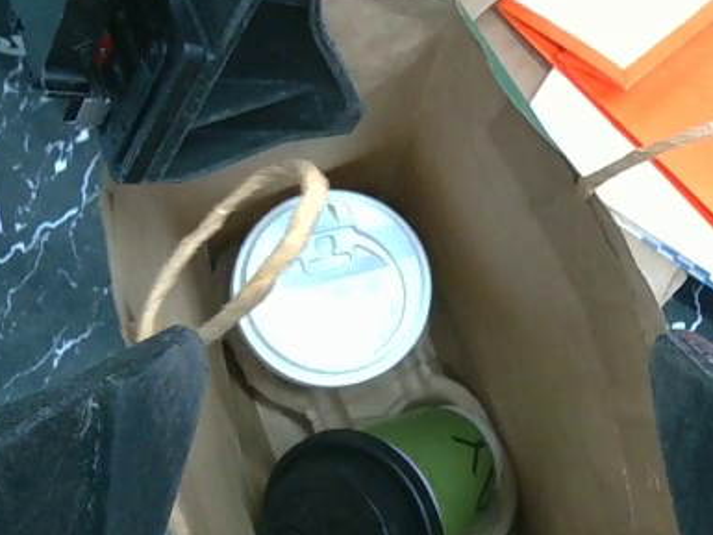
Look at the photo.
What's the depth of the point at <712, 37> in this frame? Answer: 0.493 metres
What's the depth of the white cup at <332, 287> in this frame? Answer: 0.361 metres
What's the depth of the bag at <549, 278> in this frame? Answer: 0.291 metres
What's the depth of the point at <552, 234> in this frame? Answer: 0.273 metres
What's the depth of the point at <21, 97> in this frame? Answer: 0.502 metres
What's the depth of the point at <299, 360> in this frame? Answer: 0.355 metres
